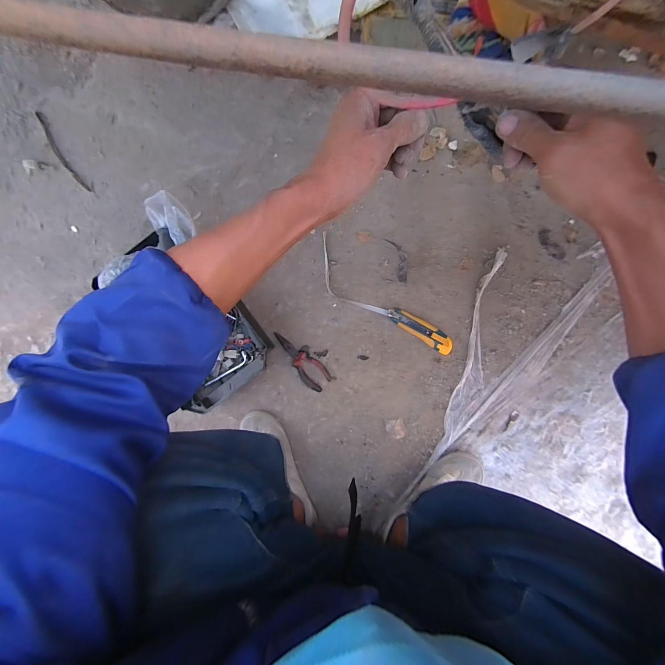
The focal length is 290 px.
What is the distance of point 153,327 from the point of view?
229mm

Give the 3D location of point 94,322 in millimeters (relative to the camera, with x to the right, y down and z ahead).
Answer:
(-180, -8, 219)

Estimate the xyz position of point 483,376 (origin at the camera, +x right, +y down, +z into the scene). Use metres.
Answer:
(0.331, 0.097, 0.638)

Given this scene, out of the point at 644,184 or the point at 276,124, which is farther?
the point at 276,124

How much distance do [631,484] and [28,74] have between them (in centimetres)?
134.2

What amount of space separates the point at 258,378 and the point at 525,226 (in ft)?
2.260

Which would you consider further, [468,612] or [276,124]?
[276,124]

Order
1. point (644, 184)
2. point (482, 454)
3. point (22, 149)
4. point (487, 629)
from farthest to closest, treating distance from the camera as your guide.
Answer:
point (22, 149) → point (482, 454) → point (487, 629) → point (644, 184)

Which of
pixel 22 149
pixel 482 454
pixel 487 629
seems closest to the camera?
pixel 487 629

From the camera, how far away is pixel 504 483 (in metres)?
0.627

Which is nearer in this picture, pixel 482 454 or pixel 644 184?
pixel 644 184

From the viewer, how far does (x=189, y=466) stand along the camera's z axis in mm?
269

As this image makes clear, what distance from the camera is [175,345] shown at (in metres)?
0.243

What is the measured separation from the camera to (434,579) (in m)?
0.337

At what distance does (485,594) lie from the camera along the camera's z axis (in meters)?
0.274

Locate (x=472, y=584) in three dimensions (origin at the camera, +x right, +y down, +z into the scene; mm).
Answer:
(142, 256, 295)

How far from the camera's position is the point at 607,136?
0.212m

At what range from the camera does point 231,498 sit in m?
0.267

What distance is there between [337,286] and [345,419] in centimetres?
29.4

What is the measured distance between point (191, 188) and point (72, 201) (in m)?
0.286

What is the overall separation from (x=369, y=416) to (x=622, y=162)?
1.783ft

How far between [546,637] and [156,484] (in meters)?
0.315

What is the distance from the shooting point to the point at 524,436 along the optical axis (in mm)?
630
